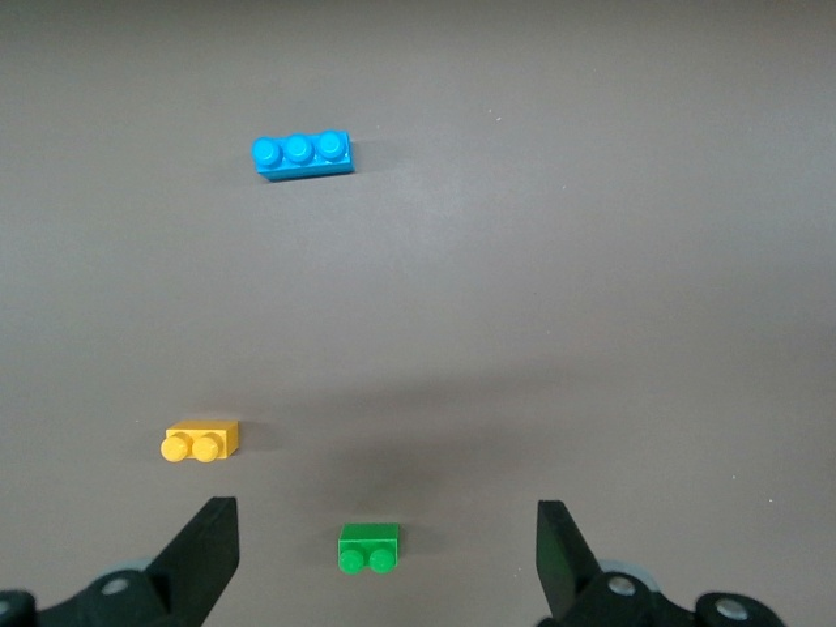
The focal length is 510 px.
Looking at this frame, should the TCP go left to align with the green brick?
Yep.
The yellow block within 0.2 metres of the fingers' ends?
Nope.
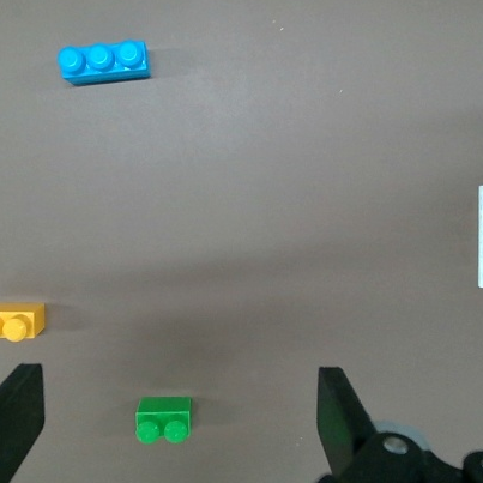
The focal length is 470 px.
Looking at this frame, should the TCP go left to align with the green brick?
Yep.
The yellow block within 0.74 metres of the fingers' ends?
Yep.
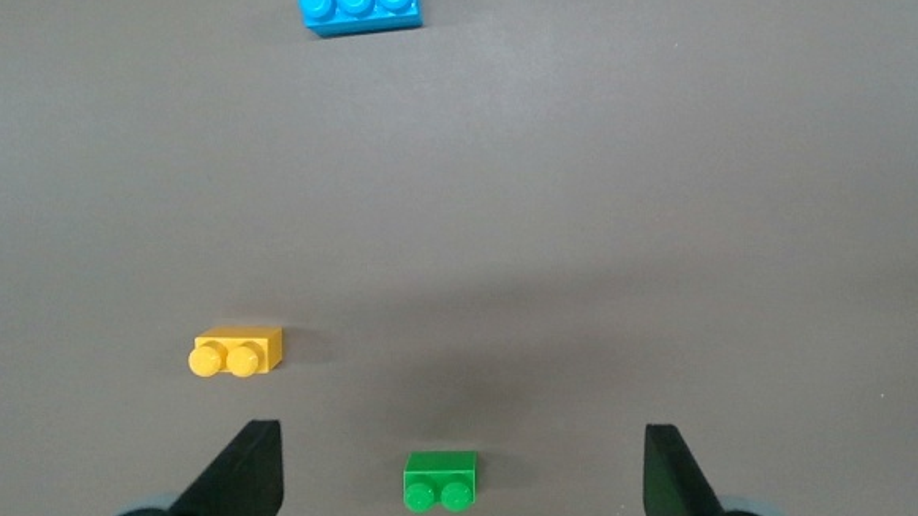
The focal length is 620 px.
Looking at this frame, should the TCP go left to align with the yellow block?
Yep.
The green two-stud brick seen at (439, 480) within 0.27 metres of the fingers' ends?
Nope.
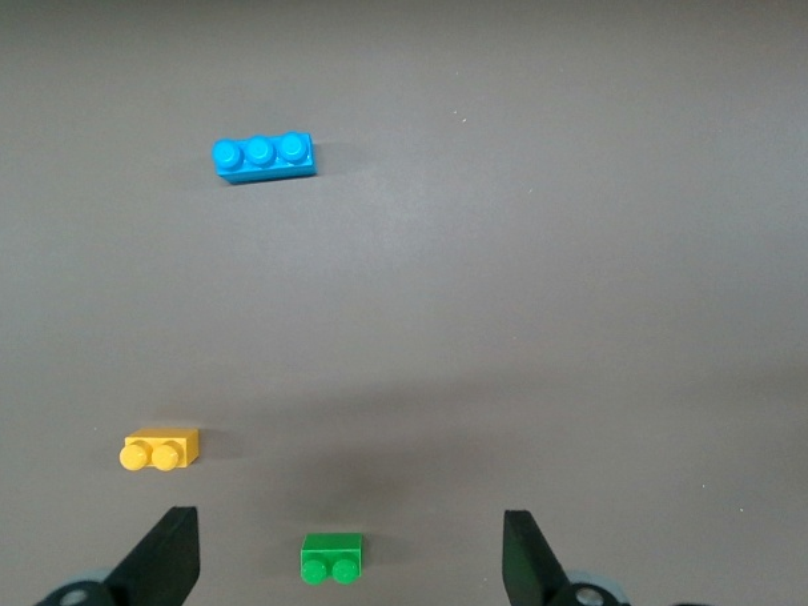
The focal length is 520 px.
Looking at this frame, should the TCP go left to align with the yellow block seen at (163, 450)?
Yep.
